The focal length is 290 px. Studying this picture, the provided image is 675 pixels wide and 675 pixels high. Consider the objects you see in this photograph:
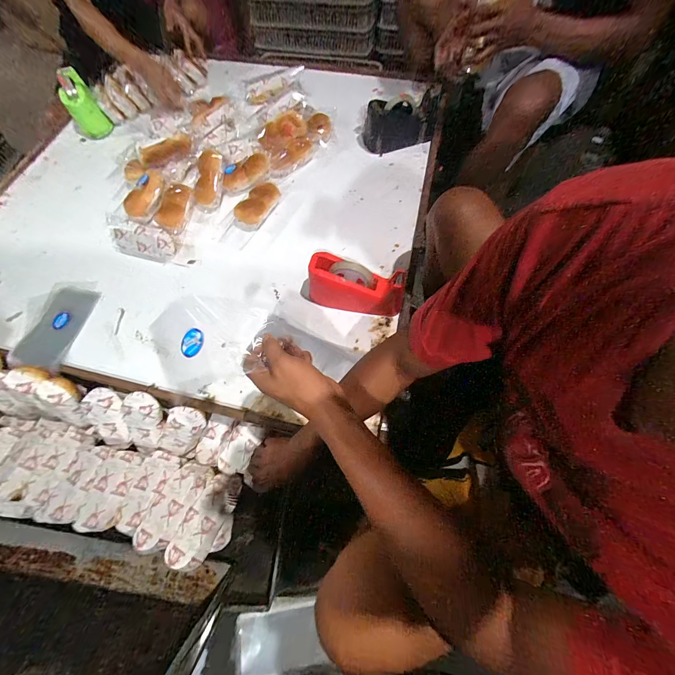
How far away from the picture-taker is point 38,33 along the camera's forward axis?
1.221m

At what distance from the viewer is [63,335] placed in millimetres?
652

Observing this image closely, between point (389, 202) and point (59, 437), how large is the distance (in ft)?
3.135

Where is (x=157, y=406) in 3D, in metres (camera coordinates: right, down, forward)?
(-0.360, 0.139, 0.576)

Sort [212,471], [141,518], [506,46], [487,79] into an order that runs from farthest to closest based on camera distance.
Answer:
[487,79], [506,46], [212,471], [141,518]

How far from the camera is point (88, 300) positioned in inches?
27.29

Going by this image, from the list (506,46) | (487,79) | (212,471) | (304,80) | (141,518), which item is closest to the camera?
(141,518)

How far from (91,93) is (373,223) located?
1045 millimetres

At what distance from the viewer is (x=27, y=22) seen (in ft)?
4.038

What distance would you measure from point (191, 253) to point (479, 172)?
2.706 ft

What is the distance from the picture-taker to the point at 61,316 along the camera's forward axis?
0.667m

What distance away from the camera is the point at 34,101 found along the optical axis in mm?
1262

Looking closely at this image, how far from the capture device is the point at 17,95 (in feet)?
4.043

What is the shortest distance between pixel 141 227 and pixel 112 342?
11.21 inches

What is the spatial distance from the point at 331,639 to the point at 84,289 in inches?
33.96

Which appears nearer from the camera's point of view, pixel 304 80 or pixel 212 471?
pixel 212 471

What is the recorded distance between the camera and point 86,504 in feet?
1.790

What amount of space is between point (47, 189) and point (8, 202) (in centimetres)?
10.7

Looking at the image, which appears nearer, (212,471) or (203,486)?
(203,486)

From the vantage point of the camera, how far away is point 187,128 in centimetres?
84.3

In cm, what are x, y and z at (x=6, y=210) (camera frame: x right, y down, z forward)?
(-98.1, -37.7, 85.4)

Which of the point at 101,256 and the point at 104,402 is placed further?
the point at 101,256

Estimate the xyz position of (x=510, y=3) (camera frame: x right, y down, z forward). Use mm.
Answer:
(409, -789, 680)
